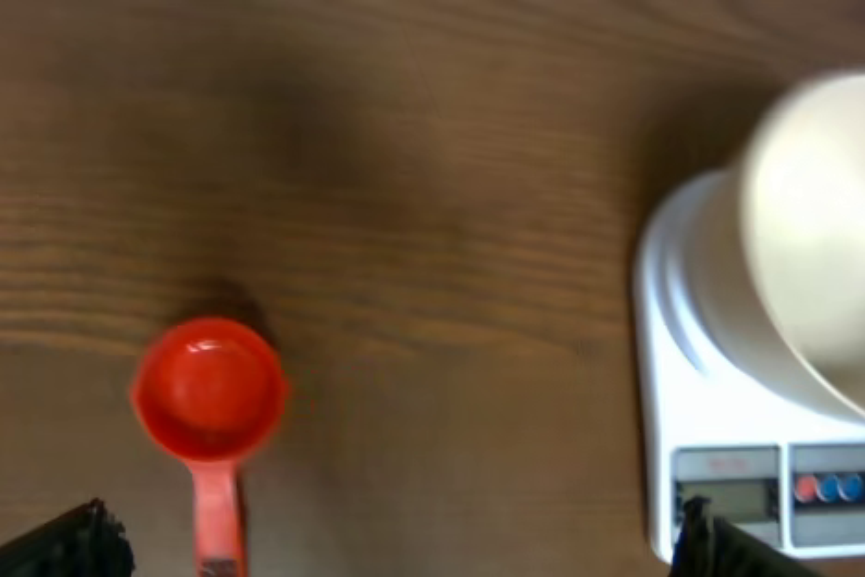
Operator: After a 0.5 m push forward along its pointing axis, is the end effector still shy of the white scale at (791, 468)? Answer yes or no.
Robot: no
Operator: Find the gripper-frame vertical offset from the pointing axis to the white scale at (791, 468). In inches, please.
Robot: The TCP, moving up or down in the gripper's frame to center on the white scale at (791, 468), needs to go 5.4 in down.
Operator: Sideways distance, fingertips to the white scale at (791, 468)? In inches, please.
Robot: 8.4 in right to line up with the white scale at (791, 468).
